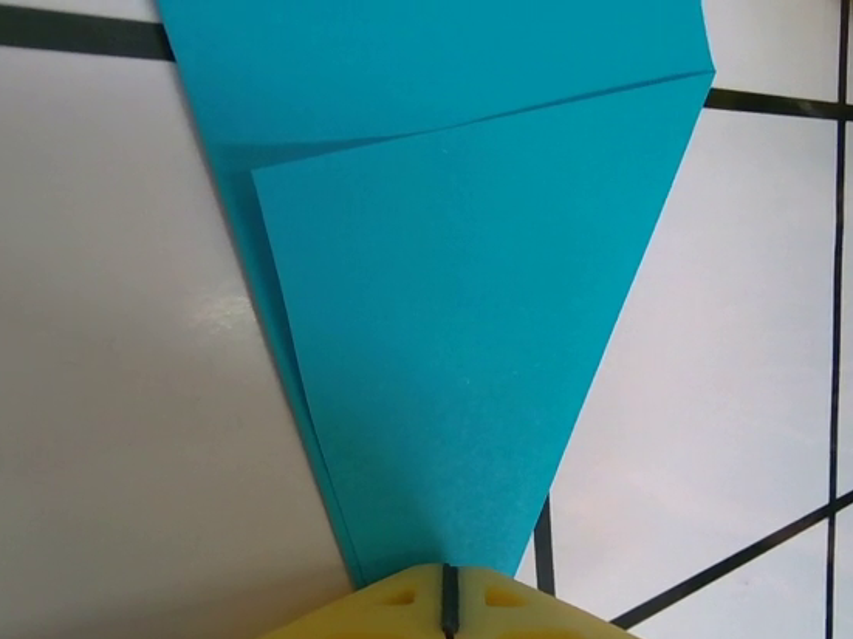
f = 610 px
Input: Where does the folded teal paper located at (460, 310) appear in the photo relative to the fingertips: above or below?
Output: above
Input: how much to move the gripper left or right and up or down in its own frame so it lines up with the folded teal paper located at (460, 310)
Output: 0.001 m right / 0.040 m up
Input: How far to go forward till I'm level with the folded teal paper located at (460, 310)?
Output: ~0.019 m
